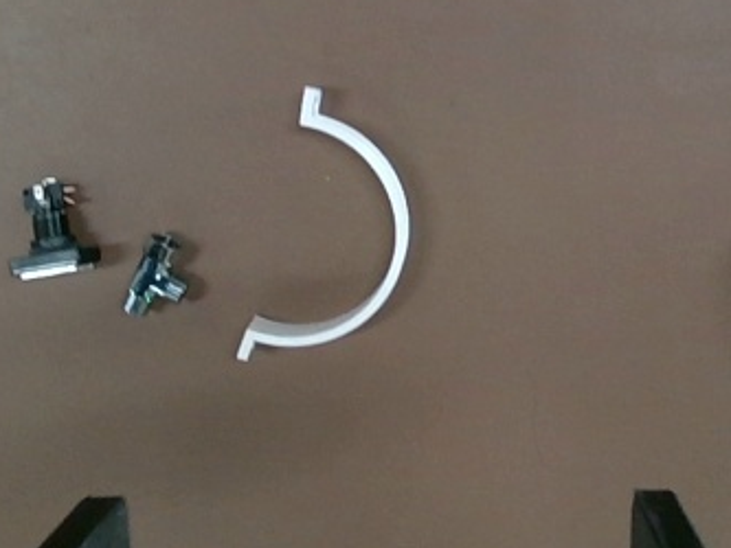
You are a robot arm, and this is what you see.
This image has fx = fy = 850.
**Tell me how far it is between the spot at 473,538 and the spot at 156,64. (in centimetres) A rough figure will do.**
41 cm

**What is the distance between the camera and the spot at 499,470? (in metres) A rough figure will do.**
0.63 m

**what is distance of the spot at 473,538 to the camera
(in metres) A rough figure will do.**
0.65 m

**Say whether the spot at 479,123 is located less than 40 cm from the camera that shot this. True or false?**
False

